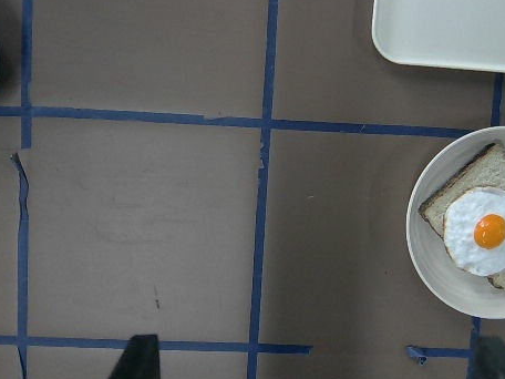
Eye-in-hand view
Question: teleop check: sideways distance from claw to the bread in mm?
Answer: Approximately 213 mm right.

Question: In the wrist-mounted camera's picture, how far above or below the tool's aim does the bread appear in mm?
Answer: Just 15 mm up.

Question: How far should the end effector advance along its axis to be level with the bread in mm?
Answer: I'd say 367 mm.

